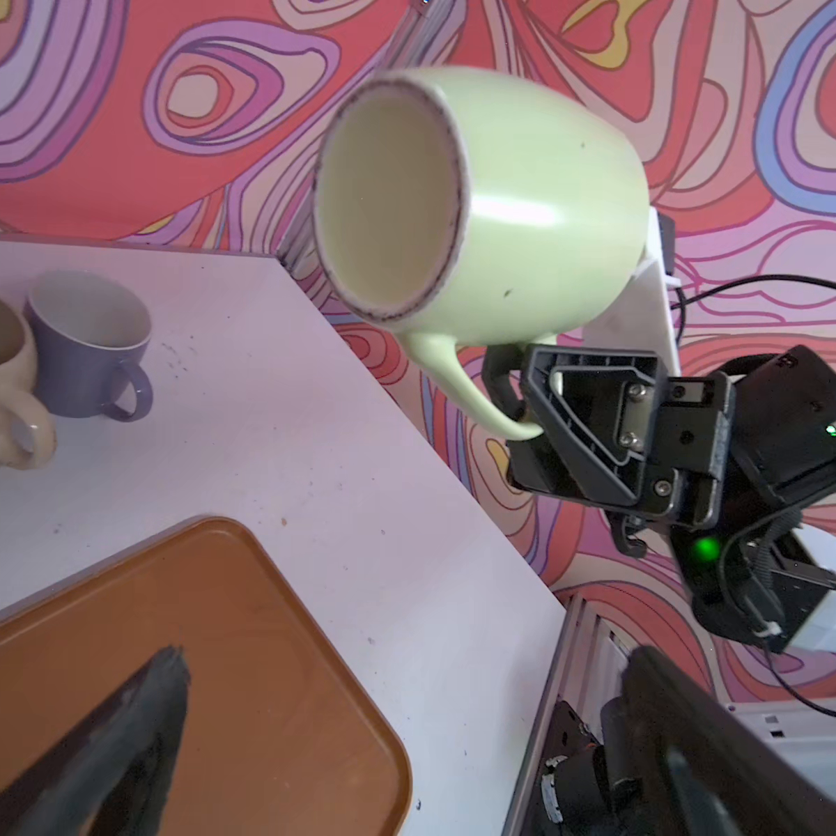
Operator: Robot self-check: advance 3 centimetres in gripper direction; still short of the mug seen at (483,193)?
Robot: Yes.
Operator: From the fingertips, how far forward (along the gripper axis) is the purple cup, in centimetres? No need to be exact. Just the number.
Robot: 34
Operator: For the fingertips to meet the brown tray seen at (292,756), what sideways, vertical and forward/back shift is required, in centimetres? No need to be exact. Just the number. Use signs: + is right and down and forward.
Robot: [-8, +27, +13]
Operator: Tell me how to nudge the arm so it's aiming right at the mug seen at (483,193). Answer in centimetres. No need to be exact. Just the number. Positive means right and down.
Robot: [+2, -8]
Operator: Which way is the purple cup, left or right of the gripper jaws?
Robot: left
